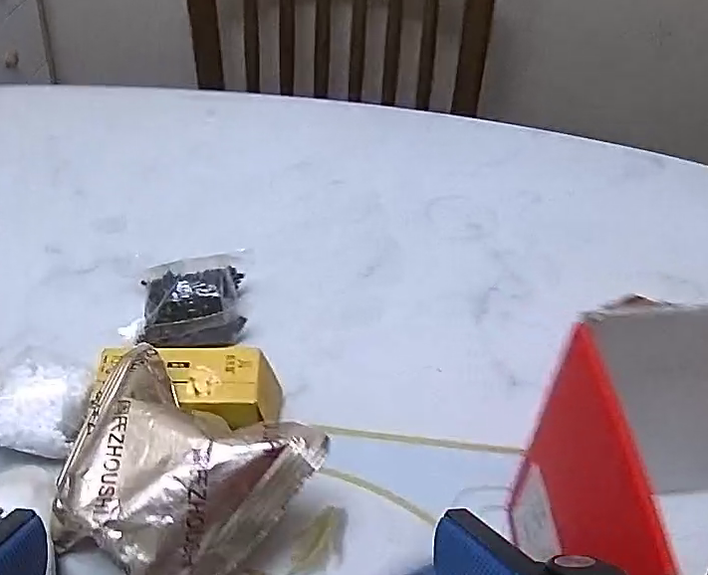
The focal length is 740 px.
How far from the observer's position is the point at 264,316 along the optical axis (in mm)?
376

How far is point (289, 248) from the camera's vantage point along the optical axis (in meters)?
0.418

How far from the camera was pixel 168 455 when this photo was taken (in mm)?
249

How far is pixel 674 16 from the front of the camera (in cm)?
109.8

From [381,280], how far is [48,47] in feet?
3.416

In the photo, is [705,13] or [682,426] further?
[705,13]

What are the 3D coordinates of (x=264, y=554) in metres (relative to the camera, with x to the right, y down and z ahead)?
(-0.033, 0.104, 0.277)

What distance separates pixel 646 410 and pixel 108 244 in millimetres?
302

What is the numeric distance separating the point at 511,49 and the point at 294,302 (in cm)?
93.1

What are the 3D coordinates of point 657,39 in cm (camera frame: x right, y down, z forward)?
(51.6, -41.6, 112.9)

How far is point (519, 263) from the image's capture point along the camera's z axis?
42.2cm

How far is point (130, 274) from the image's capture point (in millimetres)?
396

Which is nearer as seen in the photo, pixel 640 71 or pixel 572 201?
pixel 572 201

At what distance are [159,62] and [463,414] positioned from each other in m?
1.065

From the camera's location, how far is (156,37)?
1190 mm

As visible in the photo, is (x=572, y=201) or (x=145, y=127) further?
(x=145, y=127)

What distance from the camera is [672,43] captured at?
113.1 centimetres

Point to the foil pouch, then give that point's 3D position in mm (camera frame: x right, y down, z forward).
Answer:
(178, 486), at (-59, 68, 244)

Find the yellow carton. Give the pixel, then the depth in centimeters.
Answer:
(230,376), 30.2 centimeters
